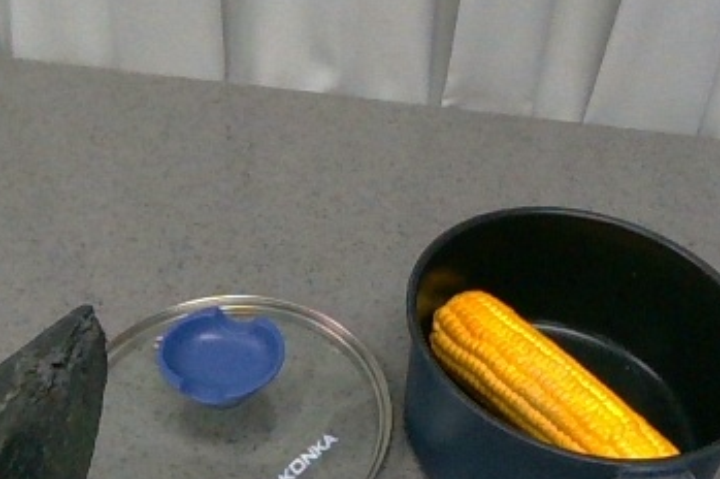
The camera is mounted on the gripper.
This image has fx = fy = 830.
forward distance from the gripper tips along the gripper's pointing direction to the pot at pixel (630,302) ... 28.8 cm.
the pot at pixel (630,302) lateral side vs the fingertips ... Right.
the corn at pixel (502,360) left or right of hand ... Right.
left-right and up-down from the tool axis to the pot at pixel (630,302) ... Right: 13.8 cm; down: 22.0 cm.
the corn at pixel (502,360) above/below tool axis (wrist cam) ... Down: 20.9 cm.
